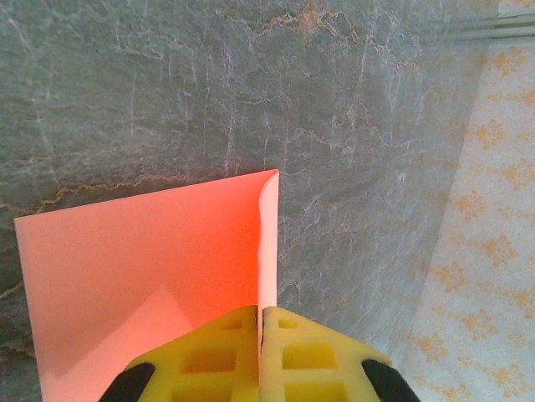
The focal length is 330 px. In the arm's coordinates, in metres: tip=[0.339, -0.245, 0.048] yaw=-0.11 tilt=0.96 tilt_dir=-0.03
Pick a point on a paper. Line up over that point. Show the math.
Paper: at (125, 274)
Going straight down, the gripper lands at: (191, 285)
Offset right in the picture ~ -0.021 m
Offset up in the picture ~ 0.016 m
Picture right, in the arm's axes = (cos(yaw), sin(yaw)) = (cos(-0.11), sin(-0.11)) = (0.994, -0.110)
Picture up, in the arm's axes = (-sin(yaw), cos(yaw)) = (0.110, 0.994)
Move = offset right * picture right + offset up * picture up = -0.021 * (0.994, -0.110) + 0.016 * (0.110, 0.994) = (-0.019, 0.018) m
Goal = tip + move = (0.339, -0.245) + (-0.019, 0.018) = (0.320, -0.227) m
Length of the move = sqrt((-0.019)**2 + 0.018**2) = 0.026 m
Lined up before moving (within 0.02 m)? 0.026 >= 0.02, so no
